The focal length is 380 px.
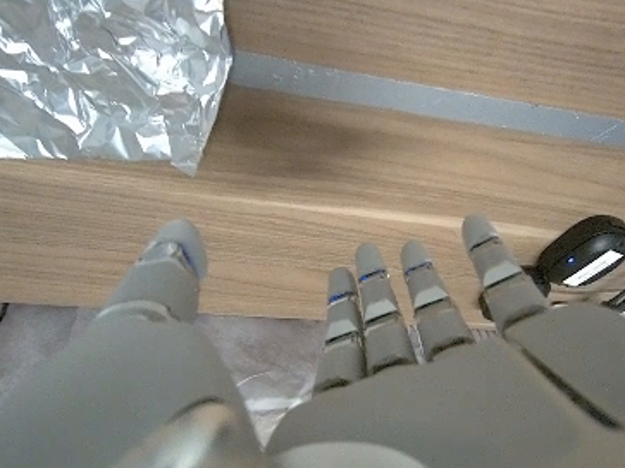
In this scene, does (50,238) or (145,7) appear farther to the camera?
(50,238)

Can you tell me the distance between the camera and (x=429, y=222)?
0.331 meters

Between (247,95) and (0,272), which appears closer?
(247,95)

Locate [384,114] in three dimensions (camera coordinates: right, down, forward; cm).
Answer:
(4.8, -7.1, 25.7)

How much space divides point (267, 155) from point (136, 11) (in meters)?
0.105

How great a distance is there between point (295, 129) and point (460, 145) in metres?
0.117

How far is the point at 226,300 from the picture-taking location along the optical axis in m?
0.411

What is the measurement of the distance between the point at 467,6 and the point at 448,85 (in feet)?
0.134

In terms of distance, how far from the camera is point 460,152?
10.94 inches

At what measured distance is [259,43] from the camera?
8.89 inches

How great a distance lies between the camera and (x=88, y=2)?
0.204m

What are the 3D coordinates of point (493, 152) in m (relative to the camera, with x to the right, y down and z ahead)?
(0.133, -0.054, 0.278)

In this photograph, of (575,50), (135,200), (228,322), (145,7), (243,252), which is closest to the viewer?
(145,7)

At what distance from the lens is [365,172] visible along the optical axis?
0.291 meters

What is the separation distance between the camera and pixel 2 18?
8.41 inches

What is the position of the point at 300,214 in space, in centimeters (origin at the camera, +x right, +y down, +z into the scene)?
(-0.9, -1.4, 32.1)

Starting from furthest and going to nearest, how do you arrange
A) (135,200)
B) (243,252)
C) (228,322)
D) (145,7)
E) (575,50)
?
(228,322) > (243,252) > (135,200) > (575,50) > (145,7)

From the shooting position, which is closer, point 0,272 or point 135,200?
point 135,200

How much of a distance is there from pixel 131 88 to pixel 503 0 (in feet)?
0.691

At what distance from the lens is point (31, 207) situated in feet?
1.024

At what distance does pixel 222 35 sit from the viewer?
0.211 metres

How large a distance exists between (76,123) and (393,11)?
19.4 centimetres

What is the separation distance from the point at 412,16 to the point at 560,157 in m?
0.158
